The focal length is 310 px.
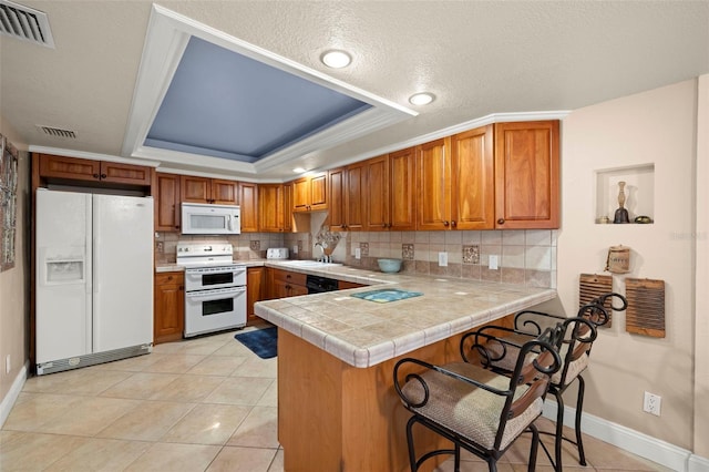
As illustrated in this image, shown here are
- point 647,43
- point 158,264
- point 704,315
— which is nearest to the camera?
point 647,43

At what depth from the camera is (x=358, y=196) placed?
3.44 metres

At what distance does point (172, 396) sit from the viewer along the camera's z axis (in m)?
2.50

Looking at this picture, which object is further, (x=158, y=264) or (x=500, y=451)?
(x=158, y=264)

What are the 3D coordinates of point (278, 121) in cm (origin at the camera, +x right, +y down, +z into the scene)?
(-72, -109, 295)

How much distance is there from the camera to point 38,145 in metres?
2.95

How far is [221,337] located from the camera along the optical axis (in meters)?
3.95

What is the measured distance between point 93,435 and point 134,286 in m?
1.65

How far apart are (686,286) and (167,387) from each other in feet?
12.2

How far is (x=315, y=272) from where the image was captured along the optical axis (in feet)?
11.7

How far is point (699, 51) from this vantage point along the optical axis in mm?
1438

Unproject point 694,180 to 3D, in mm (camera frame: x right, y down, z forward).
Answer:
(1858, -306, 1696)

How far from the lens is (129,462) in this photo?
1.77 m

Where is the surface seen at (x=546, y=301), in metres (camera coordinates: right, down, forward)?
(1.41, 0.48, 2.28)

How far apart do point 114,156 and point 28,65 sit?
2013mm

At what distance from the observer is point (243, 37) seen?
136cm

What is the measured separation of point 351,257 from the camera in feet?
13.4

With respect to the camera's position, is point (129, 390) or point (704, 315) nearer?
point (704, 315)

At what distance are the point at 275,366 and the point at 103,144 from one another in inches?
105

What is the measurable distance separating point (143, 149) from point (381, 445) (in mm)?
3599

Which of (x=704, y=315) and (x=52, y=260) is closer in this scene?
(x=704, y=315)

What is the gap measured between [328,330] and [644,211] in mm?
2102

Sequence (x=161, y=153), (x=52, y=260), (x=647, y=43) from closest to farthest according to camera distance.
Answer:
(x=647, y=43)
(x=52, y=260)
(x=161, y=153)
